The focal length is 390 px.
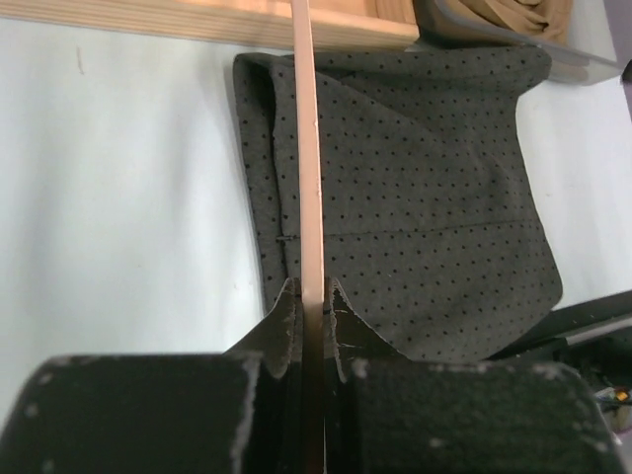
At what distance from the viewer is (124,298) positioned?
32.5 cm

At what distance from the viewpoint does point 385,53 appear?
42.7 cm

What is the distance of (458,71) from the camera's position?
0.439m

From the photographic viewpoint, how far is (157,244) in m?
0.341

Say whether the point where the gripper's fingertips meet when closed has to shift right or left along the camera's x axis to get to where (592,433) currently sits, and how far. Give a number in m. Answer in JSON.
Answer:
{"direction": "right", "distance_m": 0.024}

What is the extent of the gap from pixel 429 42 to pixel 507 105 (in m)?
0.147

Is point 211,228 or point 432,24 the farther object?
point 432,24

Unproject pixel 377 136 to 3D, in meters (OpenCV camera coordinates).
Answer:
(0.067, -0.112, 0.443)

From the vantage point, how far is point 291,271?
14.65 inches

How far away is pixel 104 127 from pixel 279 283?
21.2 centimetres

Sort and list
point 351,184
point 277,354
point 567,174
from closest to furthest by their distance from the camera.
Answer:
point 277,354
point 351,184
point 567,174

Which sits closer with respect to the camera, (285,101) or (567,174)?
(285,101)

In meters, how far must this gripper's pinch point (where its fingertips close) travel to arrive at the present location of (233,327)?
0.232

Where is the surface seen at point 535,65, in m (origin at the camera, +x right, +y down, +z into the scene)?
(0.259, -0.201, 0.455)

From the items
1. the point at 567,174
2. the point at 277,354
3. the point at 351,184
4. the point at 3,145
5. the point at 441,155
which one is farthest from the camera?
the point at 567,174

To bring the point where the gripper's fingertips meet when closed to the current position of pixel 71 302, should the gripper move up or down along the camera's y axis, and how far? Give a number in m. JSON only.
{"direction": "down", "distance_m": 0.039}

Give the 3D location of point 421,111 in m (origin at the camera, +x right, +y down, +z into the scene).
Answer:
(0.129, -0.156, 0.486)

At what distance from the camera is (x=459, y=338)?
415 millimetres

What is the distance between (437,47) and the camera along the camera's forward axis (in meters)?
0.497

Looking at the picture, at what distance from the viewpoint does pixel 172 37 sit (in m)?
0.376

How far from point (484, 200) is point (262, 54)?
323 mm

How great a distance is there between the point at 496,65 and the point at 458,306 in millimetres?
285

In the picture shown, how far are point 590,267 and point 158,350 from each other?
0.610m

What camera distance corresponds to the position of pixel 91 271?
31.8 centimetres

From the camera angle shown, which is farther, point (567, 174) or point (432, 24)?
point (567, 174)

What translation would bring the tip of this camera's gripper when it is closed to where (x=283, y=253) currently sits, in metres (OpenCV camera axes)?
(-0.033, 0.001, 0.229)

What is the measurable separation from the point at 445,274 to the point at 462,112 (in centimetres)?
22.6
